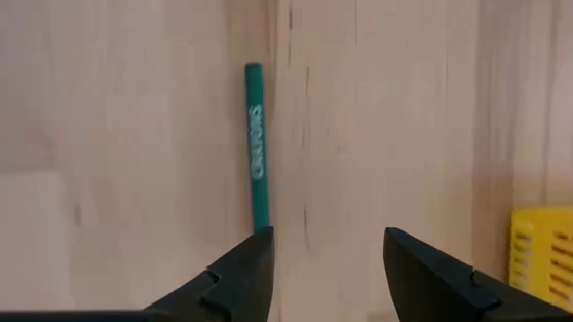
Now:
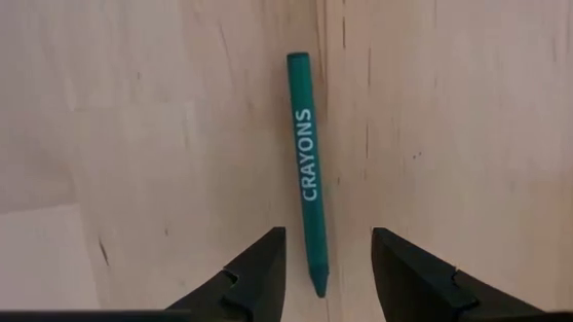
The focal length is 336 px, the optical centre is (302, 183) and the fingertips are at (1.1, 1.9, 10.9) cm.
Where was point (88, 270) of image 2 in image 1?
[62, 236]
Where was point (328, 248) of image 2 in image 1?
[273, 234]
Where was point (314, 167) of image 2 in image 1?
[262, 152]
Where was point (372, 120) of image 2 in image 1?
[308, 121]
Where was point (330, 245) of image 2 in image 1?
[275, 231]
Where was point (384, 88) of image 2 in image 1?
[318, 97]
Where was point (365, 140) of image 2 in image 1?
[302, 136]
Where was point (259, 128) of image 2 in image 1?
[220, 122]
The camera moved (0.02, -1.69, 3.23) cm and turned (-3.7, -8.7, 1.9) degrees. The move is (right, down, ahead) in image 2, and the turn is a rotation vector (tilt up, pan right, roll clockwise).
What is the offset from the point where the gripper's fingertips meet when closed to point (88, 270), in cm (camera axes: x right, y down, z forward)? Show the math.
In image 1: (62, 236)
Lens distortion: small
Without the rotation = (62, 236) rotated by (3.7, 8.7, -1.9) degrees = (135, 217)
Shift in y = 217 - 270 = -53 px
Pixels from centre = 217 - 183 = 34 px
Depth = (focal length · move down - pixels from centre · move ahead) / shift = (336 · (-1.69) - 34 · 3.23) / (-53) = (-567.84 - 109.82) / (-53) = -677.66 / (-53) = 12.8 cm
Right of the camera = (x - centre x) · depth / focal length = (88 - 302) · 12.8 / 336 = -8.2 cm
Down from the camera = (y - centre y) · depth / focal length = (270 - 183) · 12.8 / 336 = 3.3 cm
From the fingertips = (right, down, depth) - fingertips = (-8.2, 3.3, 12.8) - (1.1, 1.9, 10.9) = (-9.3, 1.4, 1.9) cm
Would closing now pinch that exact spot? no
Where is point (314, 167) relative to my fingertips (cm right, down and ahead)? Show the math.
In image 1: (262, 152)
Lens distortion: small
Without the rotation = (262, 152) rotated by (3.7, 8.7, -1.9) degrees = (312, 131)
Shift in y = 131 - 167 = -36 px
Pixels from centre = 131 - 183 = -52 px
Depth = (focal length · move down - pixels from centre · move ahead) / shift = (336 · (-1.69) - (-52) · 3.23) / (-36) = (-567.84 - (-167.96)) / (-36) = -399.88 / (-36) = 11.1 cm
Right of the camera = (x - centre x) · depth / focal length = (314 - 302) · 11.1 / 336 = 0.4 cm
Down from the camera = (y - centre y) · depth / focal length = (167 - 183) · 11.1 / 336 = -0.5 cm
From the fingertips = (right, down, depth) - fingertips = (0.4, -0.5, 11.1) - (1.1, 1.9, 10.9) = (-0.7, -2.4, 0.2) cm
Would closing now pinch that exact spot? no
